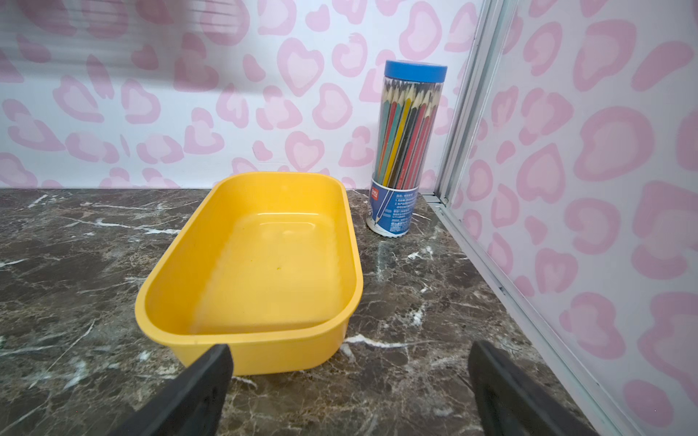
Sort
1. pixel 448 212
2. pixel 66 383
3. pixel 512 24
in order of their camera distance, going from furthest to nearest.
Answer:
pixel 448 212 → pixel 512 24 → pixel 66 383

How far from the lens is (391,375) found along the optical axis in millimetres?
205

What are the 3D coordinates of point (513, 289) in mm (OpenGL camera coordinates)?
(240, -95, -352)

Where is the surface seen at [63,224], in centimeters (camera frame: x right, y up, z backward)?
(-38.6, -0.7, -33.1)

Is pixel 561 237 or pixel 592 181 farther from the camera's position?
pixel 561 237

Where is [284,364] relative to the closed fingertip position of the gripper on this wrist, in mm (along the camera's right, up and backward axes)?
(-47, -50, -86)

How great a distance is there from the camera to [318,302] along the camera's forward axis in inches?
10.20

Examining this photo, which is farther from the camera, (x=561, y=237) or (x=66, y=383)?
(x=561, y=237)

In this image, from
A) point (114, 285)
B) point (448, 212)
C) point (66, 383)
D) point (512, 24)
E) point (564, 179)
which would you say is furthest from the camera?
point (448, 212)

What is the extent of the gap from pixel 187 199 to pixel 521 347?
0.482 meters

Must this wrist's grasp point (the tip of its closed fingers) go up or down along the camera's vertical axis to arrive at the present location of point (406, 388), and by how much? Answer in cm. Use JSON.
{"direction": "down", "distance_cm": 7.8}

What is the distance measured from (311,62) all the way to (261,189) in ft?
0.696

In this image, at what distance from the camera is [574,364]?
0.272 metres

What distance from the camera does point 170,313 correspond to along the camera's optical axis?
19.7 cm

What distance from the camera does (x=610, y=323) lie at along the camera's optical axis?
0.840 feet

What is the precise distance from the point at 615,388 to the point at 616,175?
0.667ft

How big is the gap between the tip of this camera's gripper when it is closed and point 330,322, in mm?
72

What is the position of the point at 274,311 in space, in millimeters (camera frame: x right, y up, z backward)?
(-72, -88, -246)

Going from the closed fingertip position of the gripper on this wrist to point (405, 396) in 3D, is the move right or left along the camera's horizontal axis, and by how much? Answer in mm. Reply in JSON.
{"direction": "right", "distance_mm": 46}

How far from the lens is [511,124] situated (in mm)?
375

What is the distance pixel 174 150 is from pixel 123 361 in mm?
351

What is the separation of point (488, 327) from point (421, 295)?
6.9 cm

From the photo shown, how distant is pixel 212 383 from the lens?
0.264 feet

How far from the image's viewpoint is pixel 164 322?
0.604 feet

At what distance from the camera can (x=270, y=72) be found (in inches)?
15.68

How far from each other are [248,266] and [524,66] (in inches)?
18.02

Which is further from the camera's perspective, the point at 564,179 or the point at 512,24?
the point at 512,24
